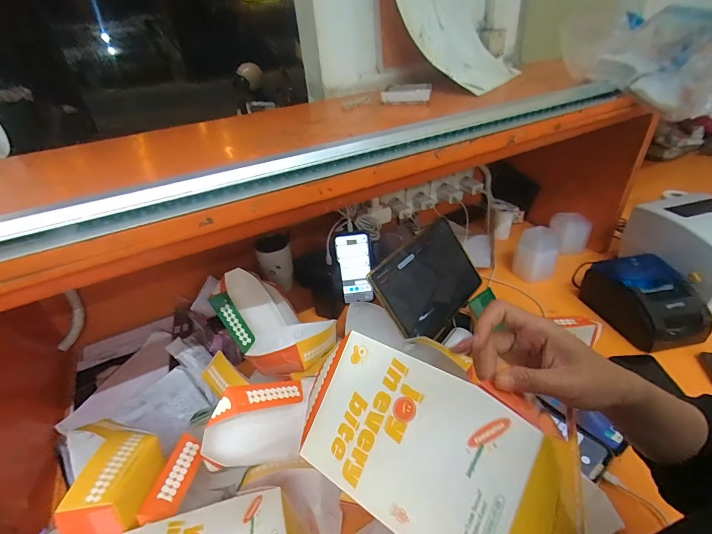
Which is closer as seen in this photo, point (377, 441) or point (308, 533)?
point (377, 441)

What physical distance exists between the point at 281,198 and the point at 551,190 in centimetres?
93.5

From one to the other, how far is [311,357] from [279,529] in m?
0.241

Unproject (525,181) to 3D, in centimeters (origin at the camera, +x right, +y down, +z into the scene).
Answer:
(48.0, -24.0, 103.0)

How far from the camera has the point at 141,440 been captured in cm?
42.2

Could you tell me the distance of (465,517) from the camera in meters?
0.225

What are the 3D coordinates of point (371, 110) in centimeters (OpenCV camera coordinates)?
(3.1, -31.0, 72.1)

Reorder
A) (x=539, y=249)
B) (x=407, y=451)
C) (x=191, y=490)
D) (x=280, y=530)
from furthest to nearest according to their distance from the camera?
1. (x=539, y=249)
2. (x=191, y=490)
3. (x=280, y=530)
4. (x=407, y=451)

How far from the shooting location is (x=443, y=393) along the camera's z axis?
258 mm

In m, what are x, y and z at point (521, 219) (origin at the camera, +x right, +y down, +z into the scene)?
(0.494, -0.143, 1.088)

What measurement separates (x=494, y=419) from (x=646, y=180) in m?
1.404

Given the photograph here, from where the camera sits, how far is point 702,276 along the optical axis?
2.216 feet

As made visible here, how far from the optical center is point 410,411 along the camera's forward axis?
0.856 feet

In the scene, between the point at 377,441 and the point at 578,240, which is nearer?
the point at 377,441

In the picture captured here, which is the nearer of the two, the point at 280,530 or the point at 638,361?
the point at 280,530

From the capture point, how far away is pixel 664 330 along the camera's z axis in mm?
644

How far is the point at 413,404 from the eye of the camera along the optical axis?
0.860 feet

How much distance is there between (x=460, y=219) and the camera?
109.5 centimetres

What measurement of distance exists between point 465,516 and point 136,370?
719 mm

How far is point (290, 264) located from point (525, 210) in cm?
73.7

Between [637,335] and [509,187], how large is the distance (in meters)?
0.526

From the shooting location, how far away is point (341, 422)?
28.3 cm

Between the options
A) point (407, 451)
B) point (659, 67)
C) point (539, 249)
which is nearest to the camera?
point (407, 451)
